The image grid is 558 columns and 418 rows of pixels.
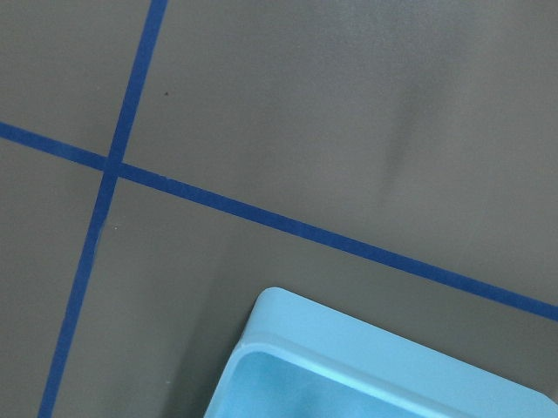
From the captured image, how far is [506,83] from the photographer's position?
0.269m

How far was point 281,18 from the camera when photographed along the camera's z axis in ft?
0.882

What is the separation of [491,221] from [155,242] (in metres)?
0.241

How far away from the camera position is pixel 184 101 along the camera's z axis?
279 mm

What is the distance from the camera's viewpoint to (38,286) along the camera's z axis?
30.4 cm

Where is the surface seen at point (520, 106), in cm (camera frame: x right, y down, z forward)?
(16.3, -6.8, 27.1)

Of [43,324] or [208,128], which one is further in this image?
[43,324]

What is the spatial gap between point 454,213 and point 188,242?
0.627ft

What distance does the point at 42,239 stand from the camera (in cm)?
29.8

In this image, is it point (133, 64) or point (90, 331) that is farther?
point (90, 331)

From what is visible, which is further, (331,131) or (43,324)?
(43,324)

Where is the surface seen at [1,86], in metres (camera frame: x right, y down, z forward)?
(-0.197, -0.086, 0.283)

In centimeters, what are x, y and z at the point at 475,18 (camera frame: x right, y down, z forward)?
(12.9, -12.5, 26.4)

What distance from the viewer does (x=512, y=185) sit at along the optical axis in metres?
0.278

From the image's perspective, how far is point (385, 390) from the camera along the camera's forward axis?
0.212 meters

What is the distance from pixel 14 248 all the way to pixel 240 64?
21.6cm

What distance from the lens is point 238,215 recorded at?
28.9 centimetres

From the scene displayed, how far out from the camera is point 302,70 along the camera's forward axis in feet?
0.896

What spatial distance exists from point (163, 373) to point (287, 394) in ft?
0.317

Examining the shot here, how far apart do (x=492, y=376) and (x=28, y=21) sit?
1.340 feet

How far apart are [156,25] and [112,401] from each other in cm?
28.4
